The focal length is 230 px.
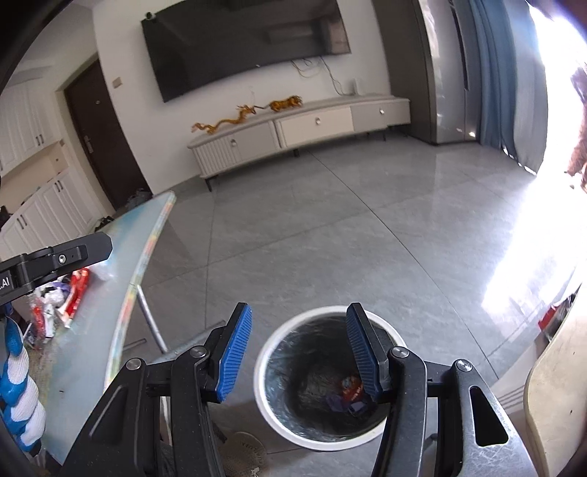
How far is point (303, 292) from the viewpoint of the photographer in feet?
2.462

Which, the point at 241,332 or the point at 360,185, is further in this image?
the point at 360,185

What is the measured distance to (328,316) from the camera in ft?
1.264

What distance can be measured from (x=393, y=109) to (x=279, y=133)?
3.196ft

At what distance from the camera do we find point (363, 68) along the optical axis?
1.462 meters

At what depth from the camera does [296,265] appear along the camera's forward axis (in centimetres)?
85.1

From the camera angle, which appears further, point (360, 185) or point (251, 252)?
point (360, 185)

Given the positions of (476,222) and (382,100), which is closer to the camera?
(476,222)

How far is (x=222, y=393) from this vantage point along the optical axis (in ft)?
0.210

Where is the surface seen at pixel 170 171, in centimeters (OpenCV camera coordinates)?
(-112.7, -69.4, 167.9)

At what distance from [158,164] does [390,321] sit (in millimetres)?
2047

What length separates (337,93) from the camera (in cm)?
158.7

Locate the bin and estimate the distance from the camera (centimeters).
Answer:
[327, 382], 45.0 centimeters

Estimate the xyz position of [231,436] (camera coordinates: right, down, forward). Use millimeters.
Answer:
(-176, 488, 426)

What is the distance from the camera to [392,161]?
4.462 ft

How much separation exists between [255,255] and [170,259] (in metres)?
0.519

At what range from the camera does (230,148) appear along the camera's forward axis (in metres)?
1.456

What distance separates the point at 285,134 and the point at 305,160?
0.256 metres
